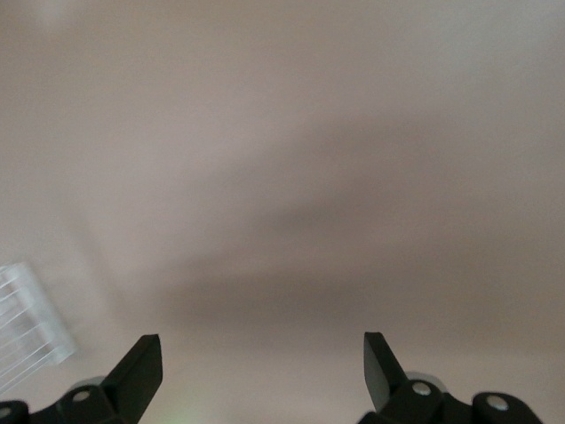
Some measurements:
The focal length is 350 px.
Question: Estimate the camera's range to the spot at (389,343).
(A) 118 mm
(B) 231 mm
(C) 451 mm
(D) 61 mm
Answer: C

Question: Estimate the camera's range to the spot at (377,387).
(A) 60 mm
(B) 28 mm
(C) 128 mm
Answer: C

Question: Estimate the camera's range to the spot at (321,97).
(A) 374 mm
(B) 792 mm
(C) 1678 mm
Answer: A

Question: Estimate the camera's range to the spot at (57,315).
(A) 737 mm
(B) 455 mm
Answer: A

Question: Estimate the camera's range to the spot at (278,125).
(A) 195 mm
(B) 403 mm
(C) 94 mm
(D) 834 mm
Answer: B

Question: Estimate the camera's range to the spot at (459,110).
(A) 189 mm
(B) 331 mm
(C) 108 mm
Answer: B

